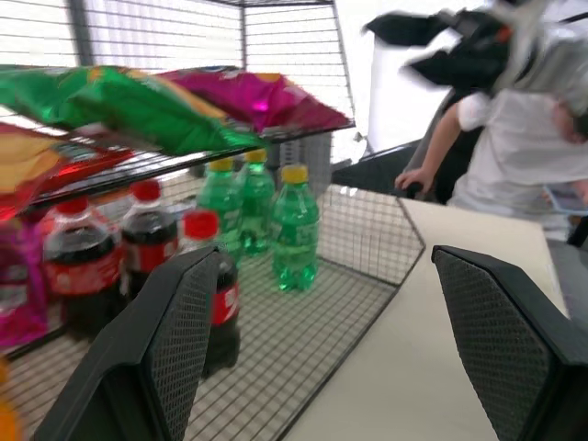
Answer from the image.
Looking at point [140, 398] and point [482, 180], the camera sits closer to point [140, 398].
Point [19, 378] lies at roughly 12.8 inches from the camera.
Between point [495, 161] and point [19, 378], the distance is 47.7 inches.
